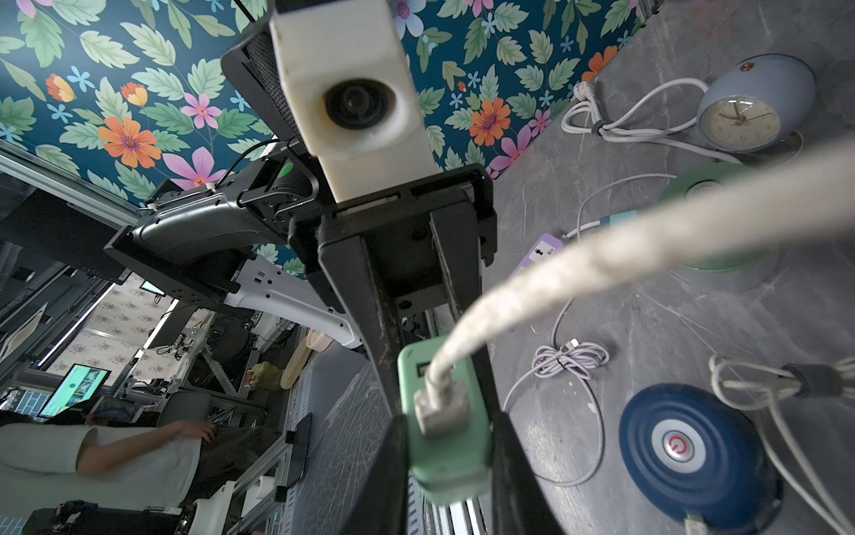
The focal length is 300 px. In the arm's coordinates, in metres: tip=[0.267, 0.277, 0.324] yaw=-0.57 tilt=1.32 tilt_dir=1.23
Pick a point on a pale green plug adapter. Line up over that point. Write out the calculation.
Pale green plug adapter: at (449, 461)
Spot straight below the gripper: (443, 431)
Error right in the image ≈ 0.011 m
Error up in the image ≈ -0.010 m
Image right, in the arm's axes = (cos(yaw), sin(yaw)) = (cos(-0.57), sin(-0.57)) = (0.842, -0.540)
Image up, in the arm's axes = (-sin(yaw), cos(yaw)) = (0.540, 0.842)
Move = error right × image right + error up × image up = 0.011 × (0.842, -0.540) + (-0.010) × (0.540, 0.842) = (0.004, -0.014) m
Target = tip + move = (0.267, 0.277) + (0.004, -0.014) = (0.271, 0.263) m
Length of the move = √(0.004² + (-0.014)²) = 0.015 m
Lined up before the move (within 0.02 m)? 0.015 < 0.02, so yes
